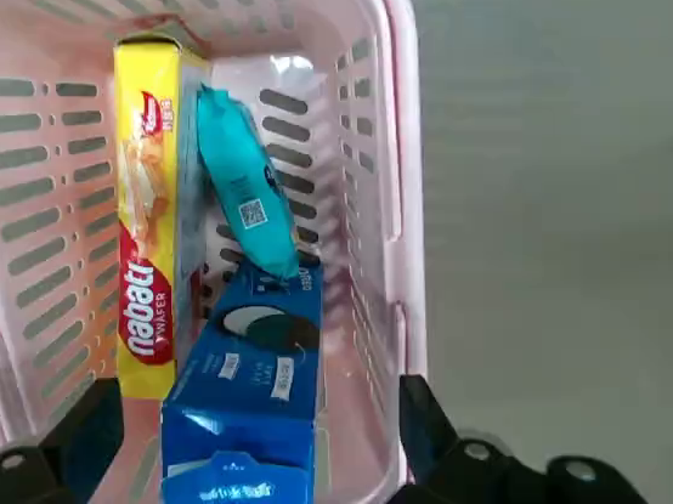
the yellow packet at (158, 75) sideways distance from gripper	left: 5.6 cm
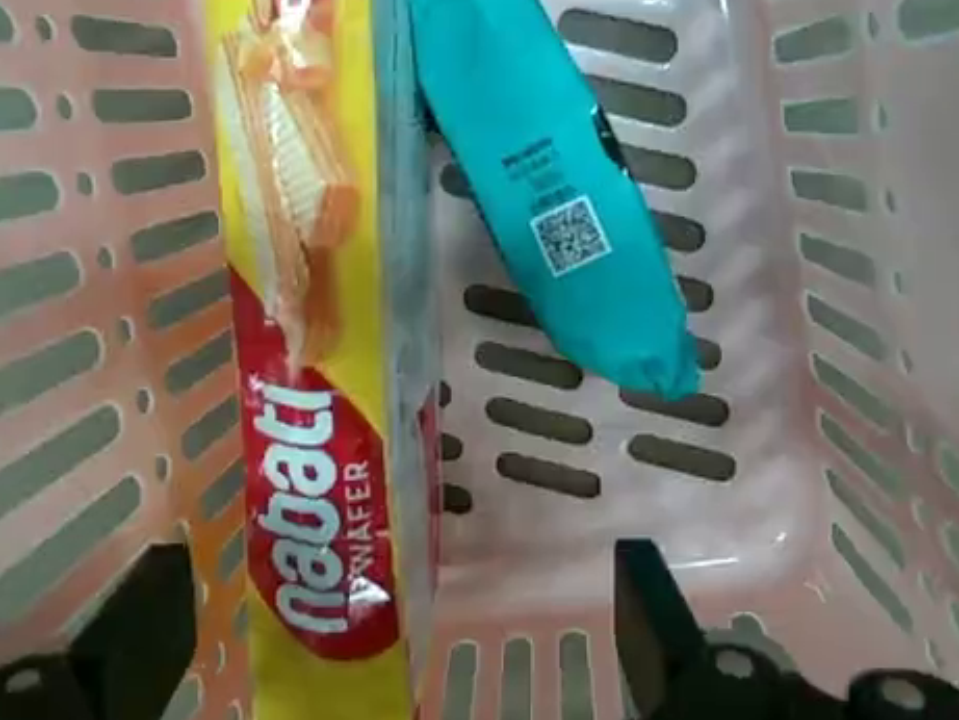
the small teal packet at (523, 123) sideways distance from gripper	right: 2.4 cm
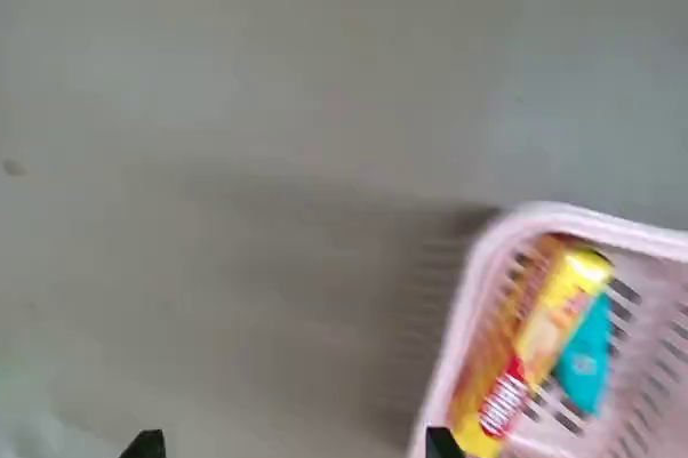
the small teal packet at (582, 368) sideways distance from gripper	right: 23.4 cm
